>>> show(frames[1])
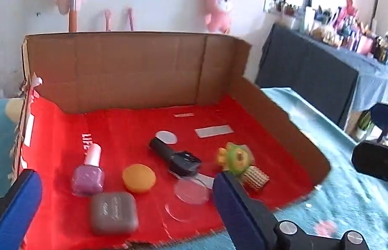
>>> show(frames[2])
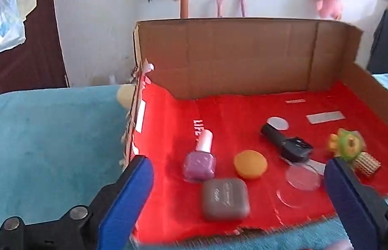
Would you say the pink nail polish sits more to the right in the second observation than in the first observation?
yes
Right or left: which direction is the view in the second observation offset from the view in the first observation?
left
